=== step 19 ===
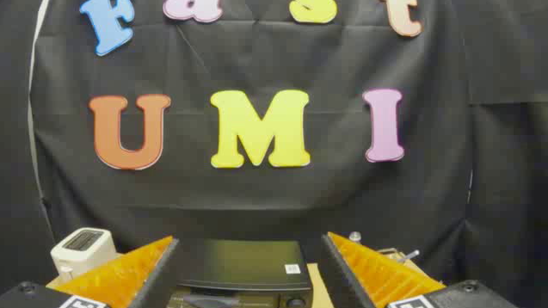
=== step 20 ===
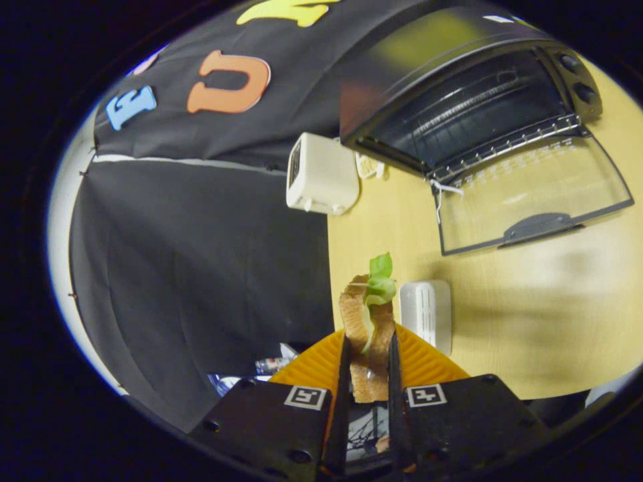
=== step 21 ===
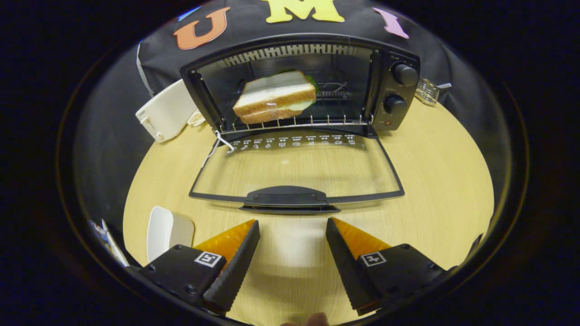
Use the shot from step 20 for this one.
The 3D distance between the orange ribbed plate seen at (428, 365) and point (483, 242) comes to 0.238 m.
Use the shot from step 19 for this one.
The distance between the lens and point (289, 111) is 0.970 m.
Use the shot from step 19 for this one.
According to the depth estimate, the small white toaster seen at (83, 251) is 0.561 m from the camera.
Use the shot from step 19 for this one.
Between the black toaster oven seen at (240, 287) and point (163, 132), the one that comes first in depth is the black toaster oven seen at (240, 287).
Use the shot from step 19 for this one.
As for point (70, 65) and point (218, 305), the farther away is point (70, 65).
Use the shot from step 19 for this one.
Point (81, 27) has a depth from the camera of 0.836 m.
